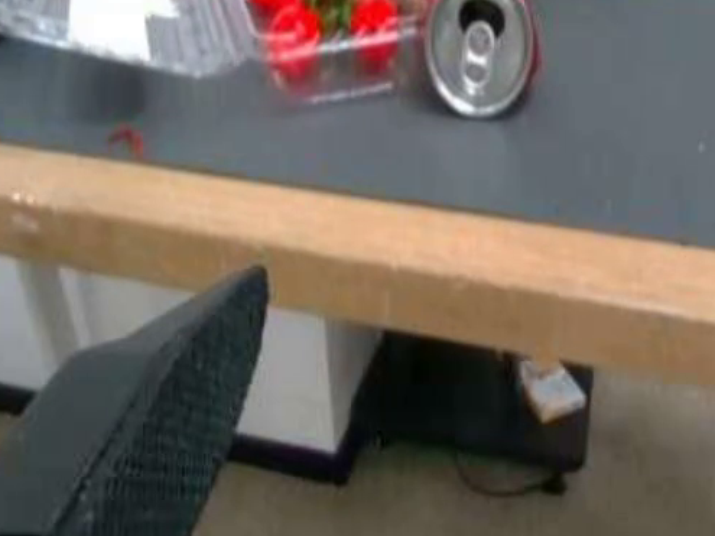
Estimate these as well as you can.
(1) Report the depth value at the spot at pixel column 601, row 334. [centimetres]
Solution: 21.5
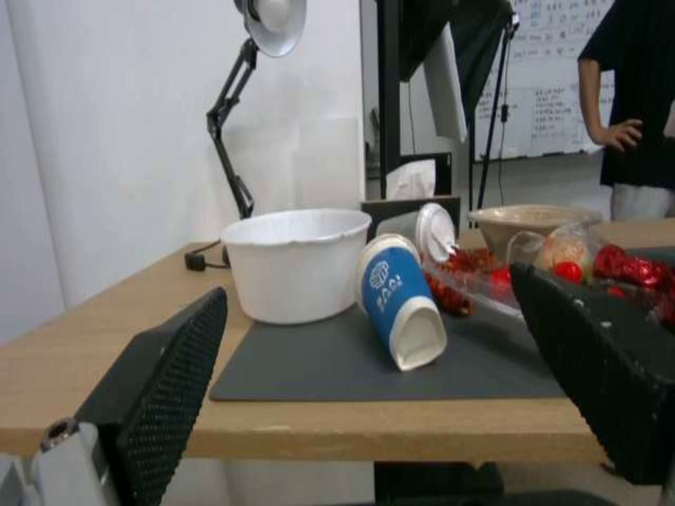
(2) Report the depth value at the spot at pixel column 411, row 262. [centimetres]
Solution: 38.1
